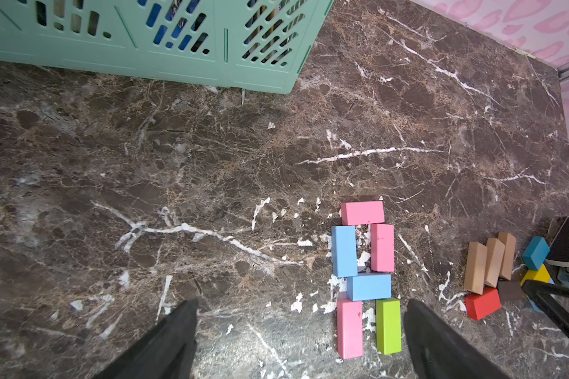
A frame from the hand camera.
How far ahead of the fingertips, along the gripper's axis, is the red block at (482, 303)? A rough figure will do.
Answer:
7 inches
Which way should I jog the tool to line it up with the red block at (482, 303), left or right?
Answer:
Right
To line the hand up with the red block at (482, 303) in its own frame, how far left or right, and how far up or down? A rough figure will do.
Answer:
Right 11 inches and down 9 inches
